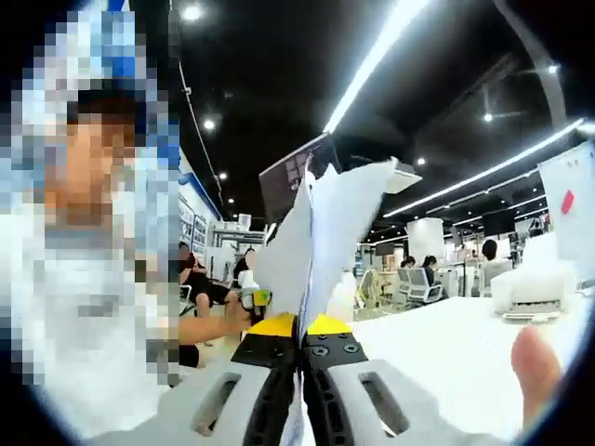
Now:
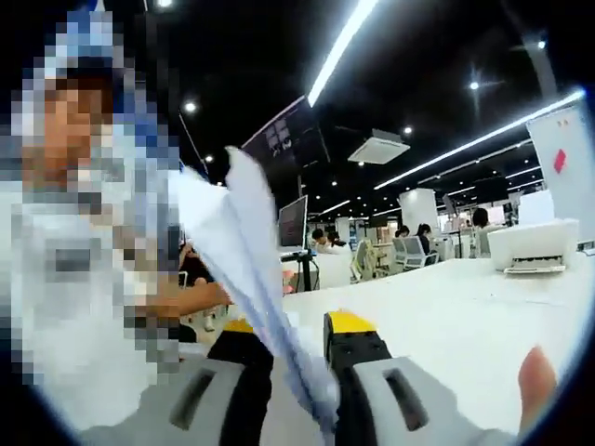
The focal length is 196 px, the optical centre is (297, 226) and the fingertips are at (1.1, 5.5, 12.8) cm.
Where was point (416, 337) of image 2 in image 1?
[417, 367]
